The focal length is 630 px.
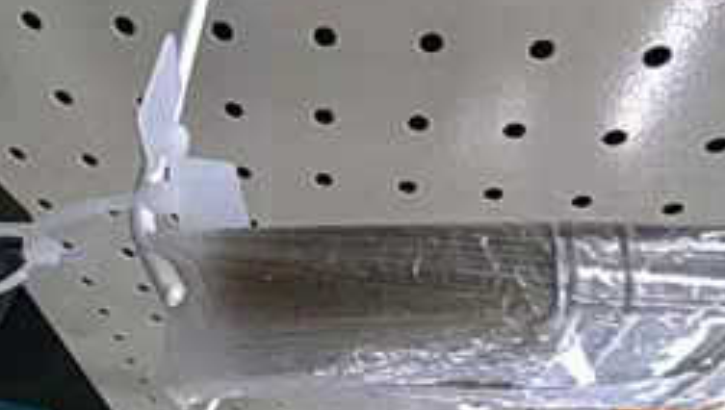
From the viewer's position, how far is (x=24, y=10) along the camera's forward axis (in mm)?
176

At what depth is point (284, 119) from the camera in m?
0.202

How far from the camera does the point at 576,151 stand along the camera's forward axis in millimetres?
204

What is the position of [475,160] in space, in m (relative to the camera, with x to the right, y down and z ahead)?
(0.035, -0.014, 0.210)

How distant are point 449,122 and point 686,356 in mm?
116

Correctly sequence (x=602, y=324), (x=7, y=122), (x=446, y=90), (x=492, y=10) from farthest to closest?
(x=7, y=122) > (x=446, y=90) > (x=492, y=10) > (x=602, y=324)

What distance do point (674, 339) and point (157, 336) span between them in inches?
11.30

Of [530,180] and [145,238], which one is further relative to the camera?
[530,180]

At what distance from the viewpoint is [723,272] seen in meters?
0.090

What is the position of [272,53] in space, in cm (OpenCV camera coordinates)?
(-2.6, -4.4, 18.3)

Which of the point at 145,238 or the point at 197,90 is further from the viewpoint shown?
the point at 197,90

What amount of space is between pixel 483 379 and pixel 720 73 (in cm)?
12.6

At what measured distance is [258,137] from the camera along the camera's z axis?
0.209 meters

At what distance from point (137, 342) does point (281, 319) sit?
0.906ft

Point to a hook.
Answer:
(151,241)

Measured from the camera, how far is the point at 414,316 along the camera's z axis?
0.092 meters

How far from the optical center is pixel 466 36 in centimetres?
17.5

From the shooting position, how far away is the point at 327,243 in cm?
9.5
